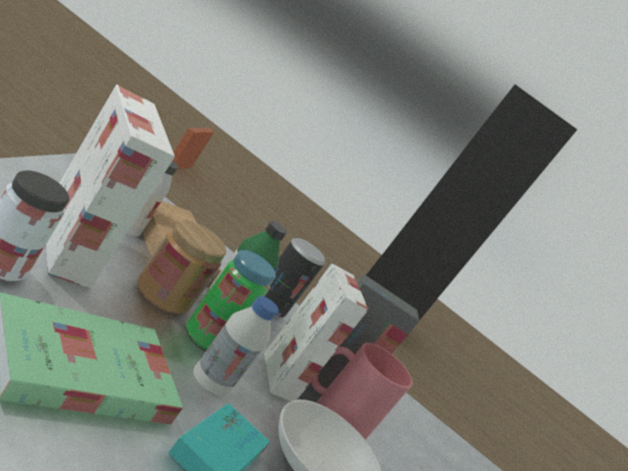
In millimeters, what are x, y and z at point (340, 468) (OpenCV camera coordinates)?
(34, 293, 873)

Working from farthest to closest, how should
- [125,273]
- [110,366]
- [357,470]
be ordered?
1. [125,273]
2. [357,470]
3. [110,366]

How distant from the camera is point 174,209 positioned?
1.15 metres

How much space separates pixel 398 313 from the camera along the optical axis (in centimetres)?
97.6

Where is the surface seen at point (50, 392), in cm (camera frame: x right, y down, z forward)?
(-24.9, 14.8, 65.4)

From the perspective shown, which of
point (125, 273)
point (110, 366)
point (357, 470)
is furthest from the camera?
point (125, 273)

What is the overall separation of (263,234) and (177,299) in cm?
15.8

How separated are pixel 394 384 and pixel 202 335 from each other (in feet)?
0.85

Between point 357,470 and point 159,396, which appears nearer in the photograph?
point 159,396

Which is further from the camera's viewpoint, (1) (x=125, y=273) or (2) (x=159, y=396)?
(1) (x=125, y=273)

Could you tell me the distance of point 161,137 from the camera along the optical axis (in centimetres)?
84.2

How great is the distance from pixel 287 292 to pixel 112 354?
40.0cm

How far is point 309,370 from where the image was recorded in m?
0.92

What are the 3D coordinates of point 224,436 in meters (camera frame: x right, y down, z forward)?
(-0.097, 0.218, 0.751)

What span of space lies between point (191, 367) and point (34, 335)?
22.3cm

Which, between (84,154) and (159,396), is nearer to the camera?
(159,396)

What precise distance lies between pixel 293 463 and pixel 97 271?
33.6cm

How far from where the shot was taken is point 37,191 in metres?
0.75

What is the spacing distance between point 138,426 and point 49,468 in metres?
0.12

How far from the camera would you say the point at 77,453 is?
0.64 meters

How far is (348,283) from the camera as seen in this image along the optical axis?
0.93m

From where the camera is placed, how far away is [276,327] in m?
1.10

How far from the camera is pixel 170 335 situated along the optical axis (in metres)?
0.90
